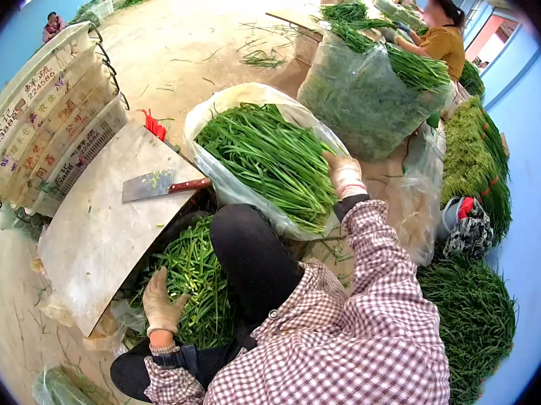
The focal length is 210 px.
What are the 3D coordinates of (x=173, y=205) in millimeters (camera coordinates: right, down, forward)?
(-264, 8, 521)

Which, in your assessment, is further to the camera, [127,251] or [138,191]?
[138,191]

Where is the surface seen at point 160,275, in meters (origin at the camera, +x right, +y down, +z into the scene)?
(-0.251, 0.166, 0.405)

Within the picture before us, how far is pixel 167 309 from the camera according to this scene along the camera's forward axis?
1.152 ft

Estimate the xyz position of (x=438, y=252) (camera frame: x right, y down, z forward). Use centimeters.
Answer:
(89.8, 25.6, 81.6)

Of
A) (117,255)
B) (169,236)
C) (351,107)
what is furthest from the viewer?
(351,107)

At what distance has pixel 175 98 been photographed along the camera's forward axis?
1.031 metres

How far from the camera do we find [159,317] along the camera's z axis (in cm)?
33.8

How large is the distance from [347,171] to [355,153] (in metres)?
0.677

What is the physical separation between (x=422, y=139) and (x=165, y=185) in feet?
5.647

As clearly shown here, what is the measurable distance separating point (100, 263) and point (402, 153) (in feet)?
5.350

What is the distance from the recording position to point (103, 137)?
63.7 centimetres

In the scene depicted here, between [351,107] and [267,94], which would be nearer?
[267,94]

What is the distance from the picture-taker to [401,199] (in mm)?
983

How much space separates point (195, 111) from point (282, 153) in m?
0.301

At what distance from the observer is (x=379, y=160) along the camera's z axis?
3.633ft

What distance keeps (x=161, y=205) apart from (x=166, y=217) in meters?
0.038

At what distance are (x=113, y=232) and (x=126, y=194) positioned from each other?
0.120 metres

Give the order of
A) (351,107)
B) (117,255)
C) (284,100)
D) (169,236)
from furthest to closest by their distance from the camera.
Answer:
(351,107) > (284,100) > (169,236) > (117,255)

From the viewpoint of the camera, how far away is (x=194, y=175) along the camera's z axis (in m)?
0.560

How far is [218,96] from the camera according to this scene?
59.5 centimetres

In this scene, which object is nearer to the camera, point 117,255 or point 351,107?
point 117,255

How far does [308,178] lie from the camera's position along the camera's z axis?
615 millimetres
